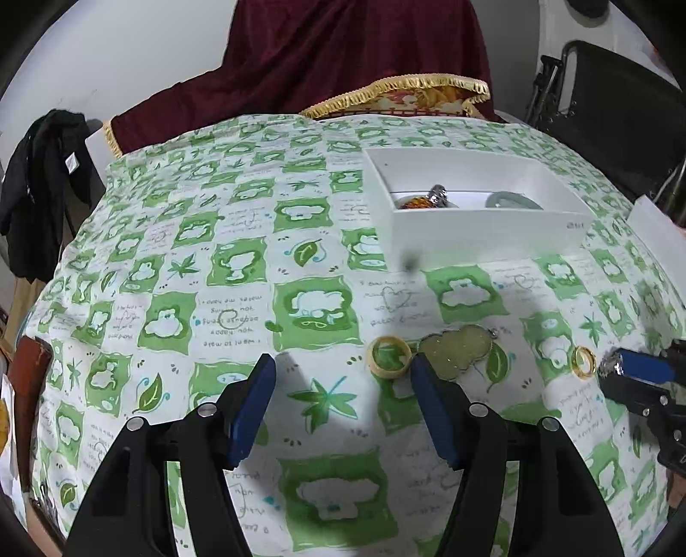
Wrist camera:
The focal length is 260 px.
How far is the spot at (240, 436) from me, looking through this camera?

Its depth is about 6.7 centimeters.

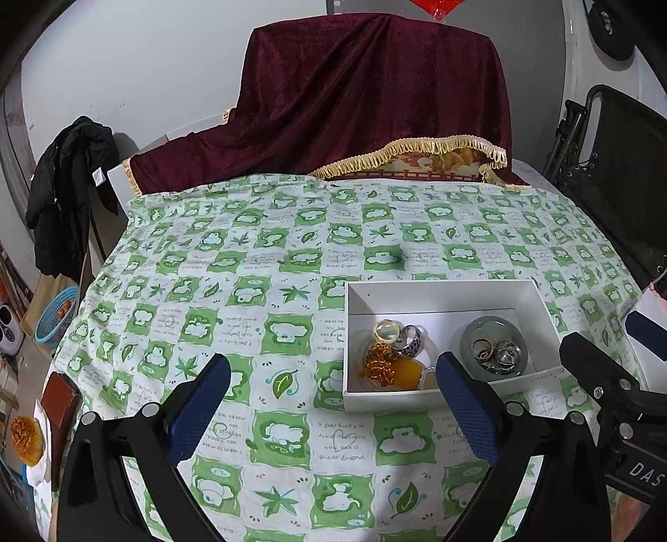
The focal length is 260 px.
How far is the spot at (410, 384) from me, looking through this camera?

Its depth is about 17.9 centimeters.

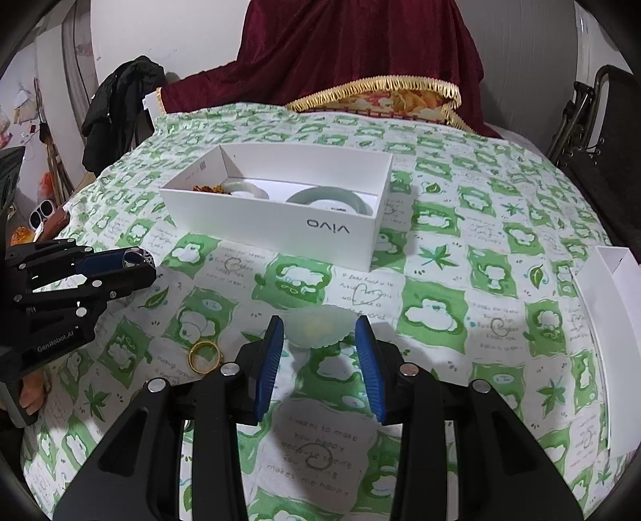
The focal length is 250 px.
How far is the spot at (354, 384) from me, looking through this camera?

Its depth is about 11.2 centimeters.

